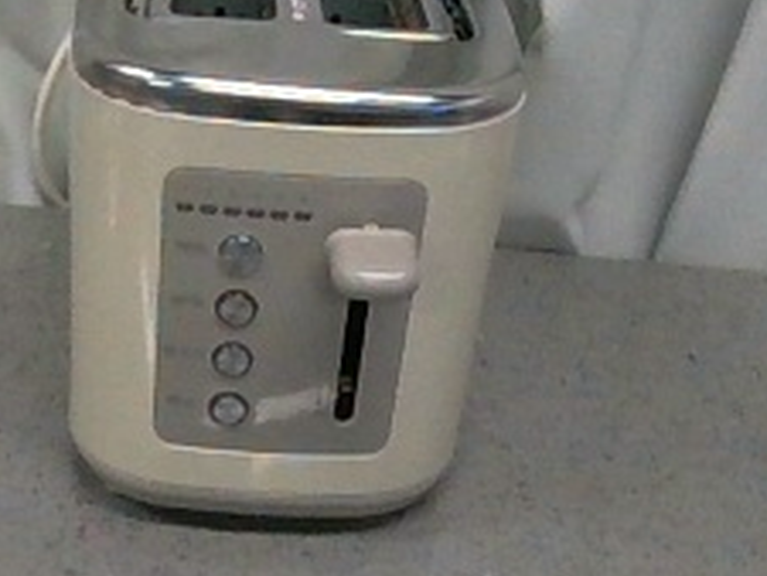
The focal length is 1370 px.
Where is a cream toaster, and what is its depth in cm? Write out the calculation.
Pixel: (294, 86)
Edges: (72, 189), (498, 206)
Size in pixels = sqrt((498 - 72)**2 + (206 - 189)**2) = 426 px
Actual size ~ 14.2 cm
Depth = focal length * actual size / size in pixels = 1370 * 14.2 / 426 = 45.7 cm
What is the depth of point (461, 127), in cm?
42.8
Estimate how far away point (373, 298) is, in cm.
43.5
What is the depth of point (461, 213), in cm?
44.4
